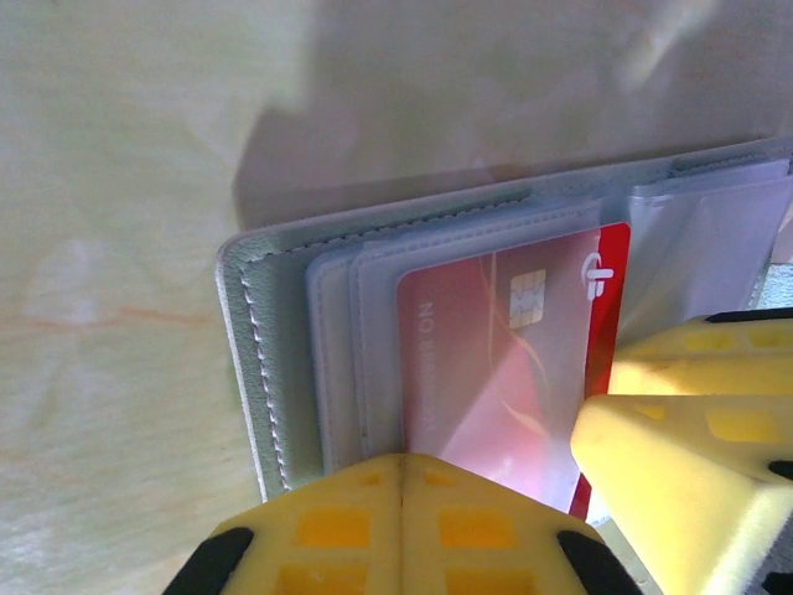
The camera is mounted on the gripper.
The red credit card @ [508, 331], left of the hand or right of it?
right
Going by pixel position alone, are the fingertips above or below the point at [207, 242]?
below
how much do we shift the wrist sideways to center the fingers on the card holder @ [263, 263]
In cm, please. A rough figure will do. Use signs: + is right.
-2
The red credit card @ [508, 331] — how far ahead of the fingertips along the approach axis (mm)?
11
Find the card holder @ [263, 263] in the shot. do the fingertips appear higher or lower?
lower
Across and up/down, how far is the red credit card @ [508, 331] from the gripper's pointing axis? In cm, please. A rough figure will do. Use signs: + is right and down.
2, -2
